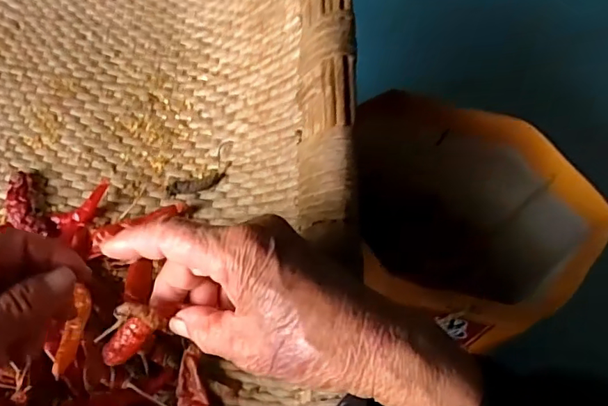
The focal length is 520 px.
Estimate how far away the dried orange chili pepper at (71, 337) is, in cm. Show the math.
Opposite edges: (87, 287), (58, 378)
Physical size ≈ 6.1 cm
Size in pixels = √((87 − 58)² + (378 − 287)²) = 96 px
Distance = focal length × physical size / size in pixels = 520 × 6.1 / 96 = 33.0 cm
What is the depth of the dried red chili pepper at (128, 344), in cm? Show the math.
Opposite edges: (147, 321), (107, 365)
Physical size ≈ 3.1 cm
Size in pixels = √((147 − 107)² + (365 − 321)²) = 59 px
Distance = focal length × physical size / size in pixels = 520 × 3.1 / 59 = 27.3 cm
